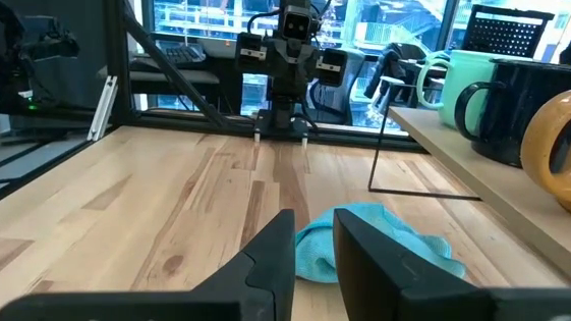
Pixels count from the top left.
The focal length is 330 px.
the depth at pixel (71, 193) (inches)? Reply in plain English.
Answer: Pixel (71, 193) has a depth from the camera of 18.1 inches.
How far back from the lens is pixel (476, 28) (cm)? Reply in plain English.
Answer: The camera is separated from pixel (476, 28) by 216.7 centimetres.
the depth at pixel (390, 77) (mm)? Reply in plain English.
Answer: Pixel (390, 77) lies at roughly 3489 millimetres from the camera.
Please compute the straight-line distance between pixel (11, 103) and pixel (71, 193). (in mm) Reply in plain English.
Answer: Straight-line distance, pixel (11, 103) to pixel (71, 193): 459 millimetres.
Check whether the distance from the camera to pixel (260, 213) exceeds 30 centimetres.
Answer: yes
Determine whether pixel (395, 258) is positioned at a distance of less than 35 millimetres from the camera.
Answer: no
